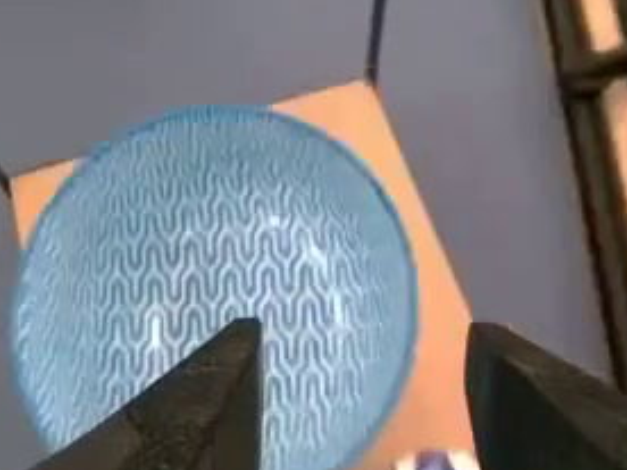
What's the z-distance of the surface at x=530, y=246 from the camera?
0.406 metres.

What's the z-distance of the surface at x=248, y=455 from the camera?
0.090 metres.

What's the z-distance of the surface at x=110, y=196 from the camera?
0.228 metres.

What's the z-distance of the surface at x=273, y=232 from the camera?
0.229 metres.

What's the z-distance of the surface at x=364, y=200 from the camera?
0.227 metres.

What's the z-distance of the surface at x=389, y=384 from the camera?
0.214 metres.

What's the camera's distance to the surface at x=328, y=255?
0.225 metres.

What's the as-the-crow-flies distance from the surface at x=110, y=196 to the surface at x=248, y=455?
0.154 metres.

